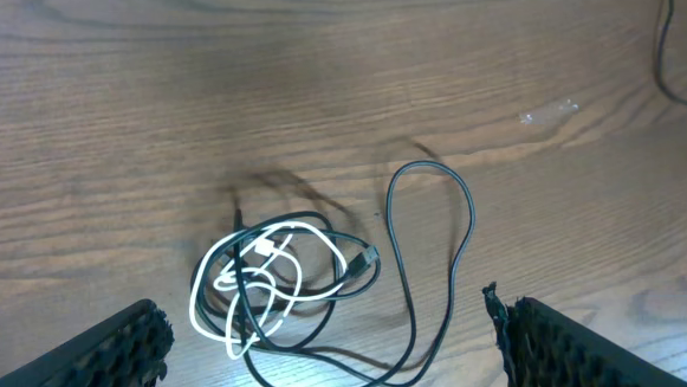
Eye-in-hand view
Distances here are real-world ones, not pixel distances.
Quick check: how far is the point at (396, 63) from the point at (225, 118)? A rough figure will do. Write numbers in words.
nineteen centimetres

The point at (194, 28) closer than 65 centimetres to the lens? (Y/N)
Y

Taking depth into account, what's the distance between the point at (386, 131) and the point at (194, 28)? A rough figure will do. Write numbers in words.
twenty-one centimetres

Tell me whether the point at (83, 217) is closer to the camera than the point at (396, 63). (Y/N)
Y

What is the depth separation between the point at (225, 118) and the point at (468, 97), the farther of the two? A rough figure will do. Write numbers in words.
six centimetres

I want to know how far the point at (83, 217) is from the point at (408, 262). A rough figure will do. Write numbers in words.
twenty-nine centimetres

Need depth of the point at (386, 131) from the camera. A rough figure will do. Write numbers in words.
forty centimetres

